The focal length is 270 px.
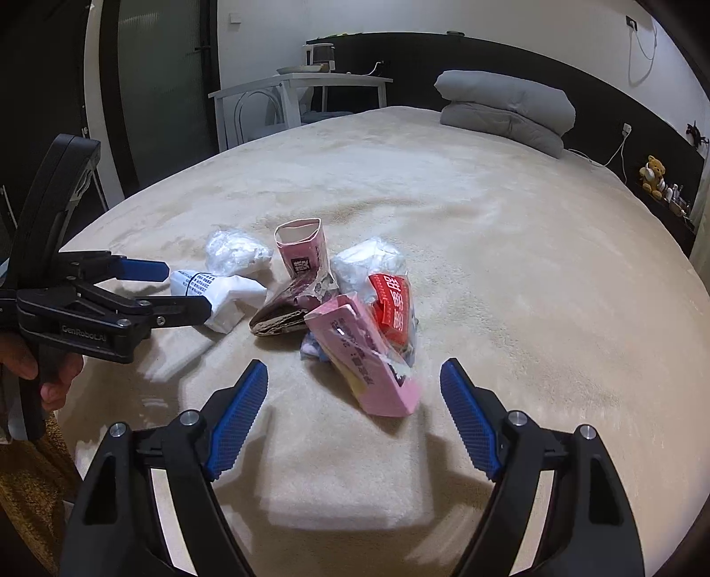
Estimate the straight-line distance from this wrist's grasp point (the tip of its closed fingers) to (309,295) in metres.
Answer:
0.055

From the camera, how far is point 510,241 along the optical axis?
26.6 centimetres

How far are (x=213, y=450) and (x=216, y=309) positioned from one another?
120 mm

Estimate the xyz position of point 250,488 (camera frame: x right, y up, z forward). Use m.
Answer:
(-0.054, -0.104, 0.111)

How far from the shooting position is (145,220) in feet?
1.087

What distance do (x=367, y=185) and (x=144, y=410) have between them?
1.199 ft

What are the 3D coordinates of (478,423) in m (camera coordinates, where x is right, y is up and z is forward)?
(0.042, -0.043, 0.075)

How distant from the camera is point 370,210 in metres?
0.298

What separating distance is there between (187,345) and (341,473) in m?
0.143

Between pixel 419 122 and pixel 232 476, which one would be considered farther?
pixel 419 122

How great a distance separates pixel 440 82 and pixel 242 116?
110.2 cm

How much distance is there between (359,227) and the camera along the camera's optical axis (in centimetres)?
28.0

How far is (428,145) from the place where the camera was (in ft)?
2.044

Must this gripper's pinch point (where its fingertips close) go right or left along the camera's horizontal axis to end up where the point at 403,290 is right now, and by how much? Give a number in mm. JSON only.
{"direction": "right", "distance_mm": 28}

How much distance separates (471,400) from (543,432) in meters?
0.030

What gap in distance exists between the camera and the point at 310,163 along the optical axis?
468 mm

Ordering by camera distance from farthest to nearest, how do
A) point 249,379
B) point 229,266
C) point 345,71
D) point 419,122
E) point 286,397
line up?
point 345,71, point 419,122, point 229,266, point 286,397, point 249,379

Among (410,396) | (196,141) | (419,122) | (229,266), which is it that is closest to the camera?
(410,396)

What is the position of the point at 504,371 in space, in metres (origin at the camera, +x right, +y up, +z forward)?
(0.102, -0.052, 0.156)

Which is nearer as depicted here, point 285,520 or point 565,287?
point 285,520

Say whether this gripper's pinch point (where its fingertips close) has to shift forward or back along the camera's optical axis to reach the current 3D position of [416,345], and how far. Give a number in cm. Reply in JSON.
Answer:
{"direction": "forward", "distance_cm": 4.7}

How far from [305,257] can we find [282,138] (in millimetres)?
683

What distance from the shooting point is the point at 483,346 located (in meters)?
0.172

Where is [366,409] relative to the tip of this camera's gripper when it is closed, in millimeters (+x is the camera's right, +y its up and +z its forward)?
(7, -23, 3)

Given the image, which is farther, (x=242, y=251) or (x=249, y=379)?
(x=242, y=251)

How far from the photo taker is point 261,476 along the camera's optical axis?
0.383 ft

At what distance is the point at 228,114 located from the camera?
3.695 feet
